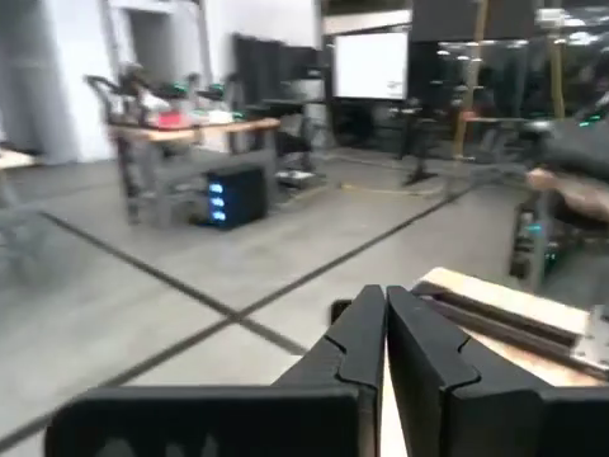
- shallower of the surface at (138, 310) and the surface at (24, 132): the surface at (138, 310)
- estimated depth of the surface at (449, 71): 4.31 meters
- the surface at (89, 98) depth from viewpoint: 5.14 meters
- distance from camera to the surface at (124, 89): 3.29 meters
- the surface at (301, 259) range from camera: 2.95 meters
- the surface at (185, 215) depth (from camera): 3.74 meters
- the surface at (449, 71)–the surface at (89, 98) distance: 4.20 meters
